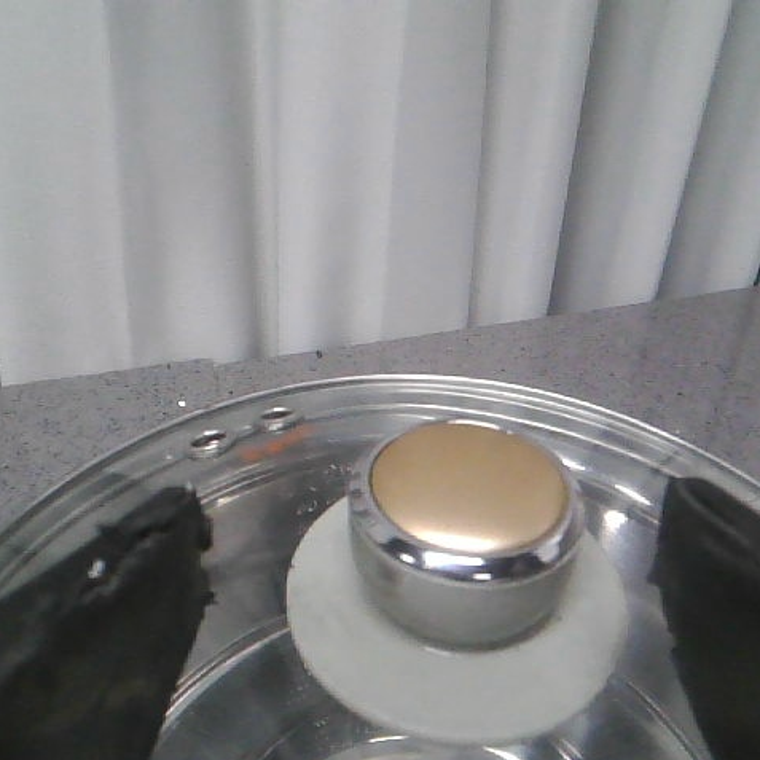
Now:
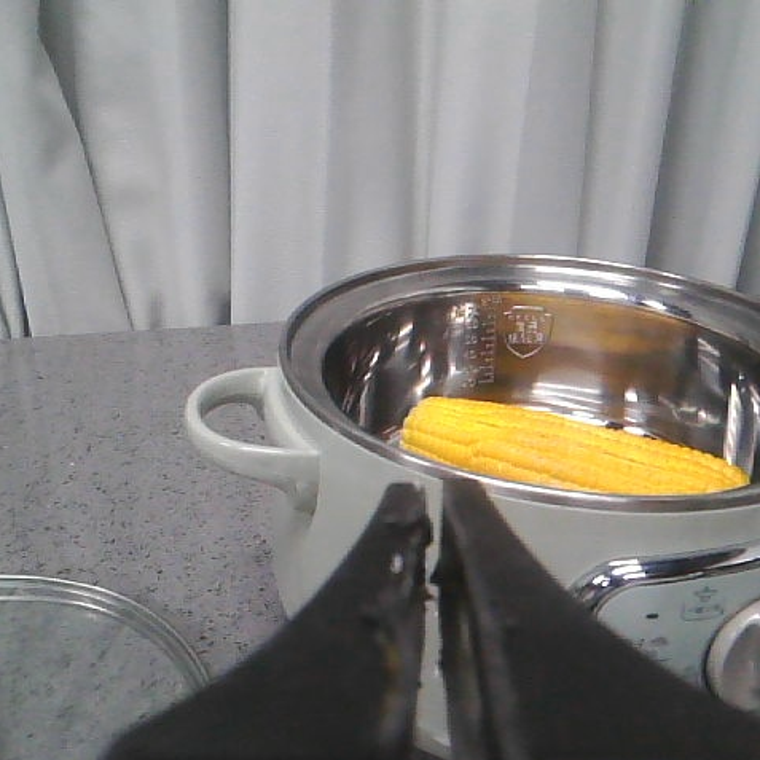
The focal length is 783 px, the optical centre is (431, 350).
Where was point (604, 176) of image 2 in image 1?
[505, 166]
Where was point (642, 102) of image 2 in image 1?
[553, 73]
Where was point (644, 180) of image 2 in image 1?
[555, 173]
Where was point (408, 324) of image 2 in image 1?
hidden
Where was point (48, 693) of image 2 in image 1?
out of view
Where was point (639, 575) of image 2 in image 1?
out of view
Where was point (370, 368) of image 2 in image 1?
hidden
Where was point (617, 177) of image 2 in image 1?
[521, 169]
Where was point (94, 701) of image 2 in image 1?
out of view
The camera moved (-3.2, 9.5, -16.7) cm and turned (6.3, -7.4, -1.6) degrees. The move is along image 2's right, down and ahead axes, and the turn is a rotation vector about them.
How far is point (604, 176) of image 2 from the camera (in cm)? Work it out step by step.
Same point in image 1: (505, 166)
Lens distortion: small
With the camera's turn undone = (505, 166) rotated by (-6.3, 7.4, 1.6) degrees = (610, 256)
Shift in y = 256 - 176 = 80 px
Pixels from centre = 256 - 350 = -94 px
Depth = (focal length * move down - pixels from centre * move ahead) / shift = (783 * 9.5 - (-94) * (-16.7)) / 80 = (7438.5 - 1569.8) / 80 = 5868.7 / 80 = 73.4 cm
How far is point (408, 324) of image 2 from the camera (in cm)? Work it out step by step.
Same point in image 1: hidden, so can't triangulate
Depth ~ 41.4 cm
